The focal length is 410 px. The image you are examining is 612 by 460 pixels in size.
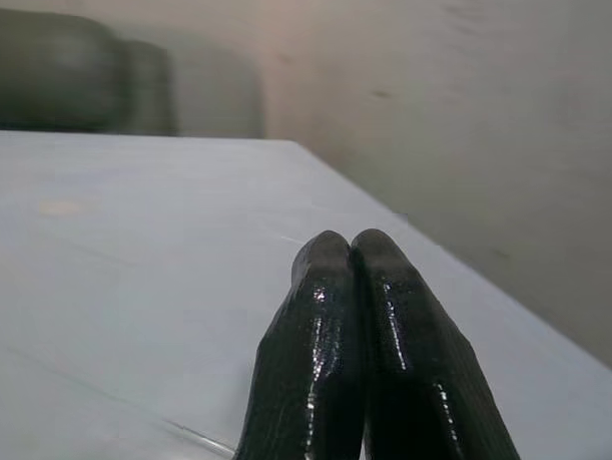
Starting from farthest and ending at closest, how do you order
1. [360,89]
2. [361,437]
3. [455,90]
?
1. [360,89]
2. [455,90]
3. [361,437]

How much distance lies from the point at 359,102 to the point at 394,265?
0.940 metres

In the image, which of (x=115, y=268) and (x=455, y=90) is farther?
(x=455, y=90)

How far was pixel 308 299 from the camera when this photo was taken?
67 millimetres

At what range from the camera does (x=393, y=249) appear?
8.6 cm

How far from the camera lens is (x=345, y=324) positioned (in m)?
0.064

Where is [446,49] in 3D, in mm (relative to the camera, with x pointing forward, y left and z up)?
(792, -274, 352)

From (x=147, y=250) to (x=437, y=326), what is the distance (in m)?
0.362

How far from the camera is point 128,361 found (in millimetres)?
253

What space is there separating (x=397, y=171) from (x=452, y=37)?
0.912 feet

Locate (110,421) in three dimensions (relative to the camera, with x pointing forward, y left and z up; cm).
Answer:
(21.3, 10.0, -9.8)

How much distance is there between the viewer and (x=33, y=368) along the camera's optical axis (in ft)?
0.793

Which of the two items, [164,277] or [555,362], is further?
[164,277]

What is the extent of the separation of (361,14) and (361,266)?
99.8cm

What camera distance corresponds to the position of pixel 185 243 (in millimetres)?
405

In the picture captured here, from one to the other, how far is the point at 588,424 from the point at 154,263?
32.9 centimetres

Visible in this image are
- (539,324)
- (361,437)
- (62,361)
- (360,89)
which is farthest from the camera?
(360,89)

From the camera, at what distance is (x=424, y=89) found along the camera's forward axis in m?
0.808

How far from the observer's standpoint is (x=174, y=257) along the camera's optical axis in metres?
0.377

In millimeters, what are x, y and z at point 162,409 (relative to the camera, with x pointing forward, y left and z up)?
(222, 77, -96)

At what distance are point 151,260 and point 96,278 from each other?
4.9 cm

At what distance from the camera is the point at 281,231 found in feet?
1.476

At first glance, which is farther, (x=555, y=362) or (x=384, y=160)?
(x=384, y=160)
